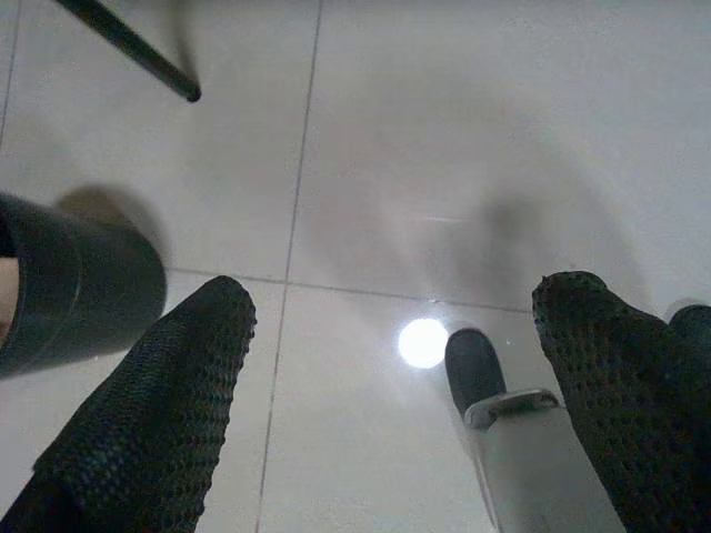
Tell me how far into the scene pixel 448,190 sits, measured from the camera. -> 0.584 metres
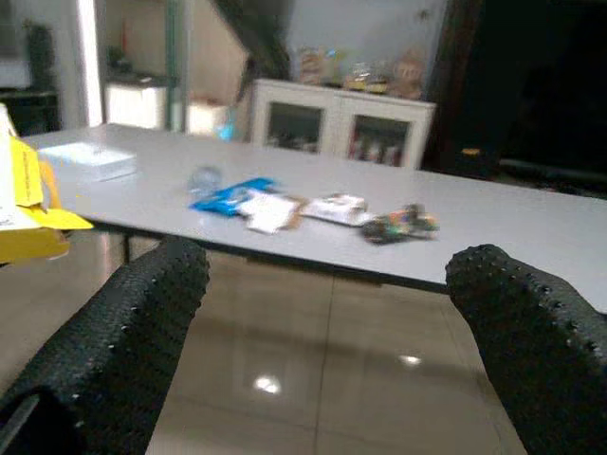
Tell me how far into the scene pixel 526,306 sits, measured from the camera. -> 0.073 metres
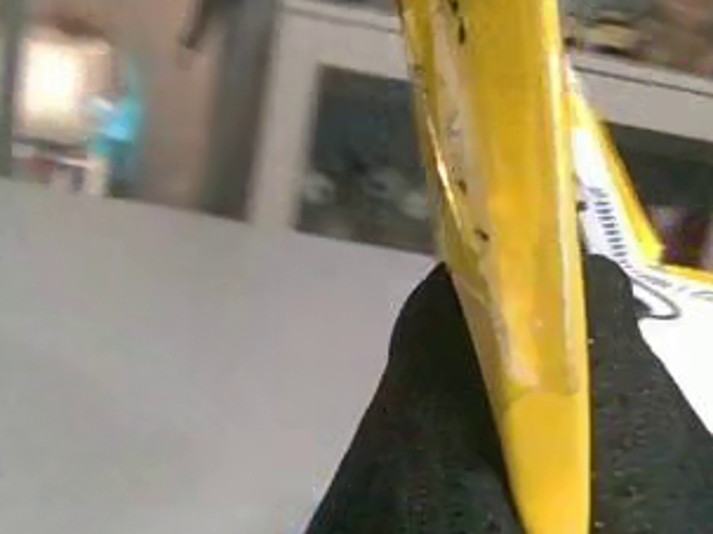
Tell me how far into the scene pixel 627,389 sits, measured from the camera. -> 0.067 metres
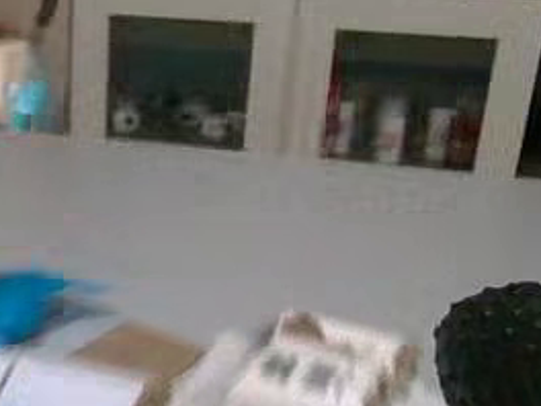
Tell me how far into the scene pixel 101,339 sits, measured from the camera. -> 0.415 metres
